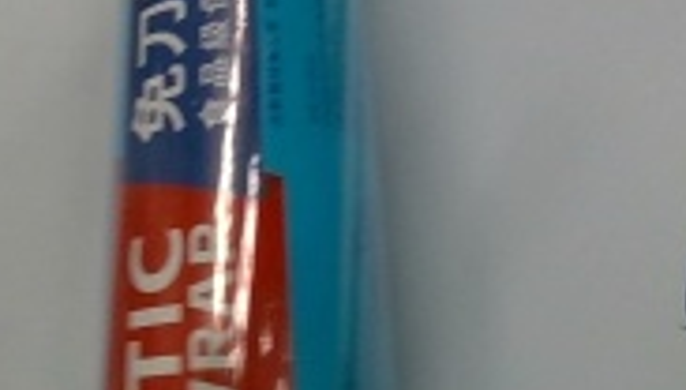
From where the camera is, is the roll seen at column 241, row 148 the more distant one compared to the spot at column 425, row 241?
no
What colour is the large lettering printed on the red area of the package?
White
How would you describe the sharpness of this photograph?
Blurry and soft
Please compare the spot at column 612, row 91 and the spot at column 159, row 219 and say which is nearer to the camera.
the spot at column 159, row 219
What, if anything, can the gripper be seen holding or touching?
No gripper is visible in the photograph, so it cannot be seen holding or touching anything.
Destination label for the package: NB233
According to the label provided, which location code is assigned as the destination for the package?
The assigned destination code is NB233.
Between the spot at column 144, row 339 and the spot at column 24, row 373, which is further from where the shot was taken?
the spot at column 24, row 373
